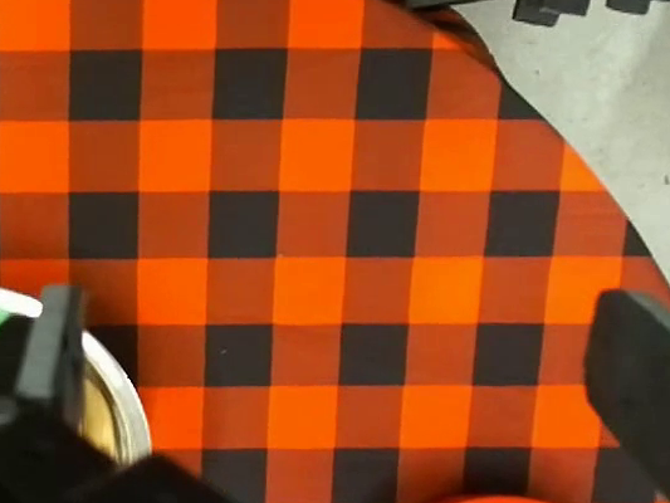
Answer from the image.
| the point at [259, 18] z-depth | 51 centimetres |
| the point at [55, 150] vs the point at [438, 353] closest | the point at [55, 150] |
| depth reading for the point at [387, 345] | 57 centimetres |
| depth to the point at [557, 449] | 61 centimetres |
